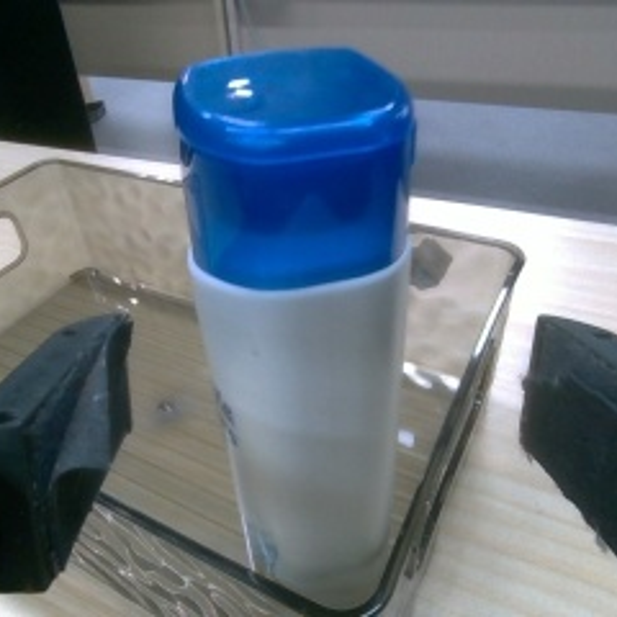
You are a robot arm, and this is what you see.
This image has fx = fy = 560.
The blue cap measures 30 millimeters across.
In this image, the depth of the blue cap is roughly 67 millimeters.
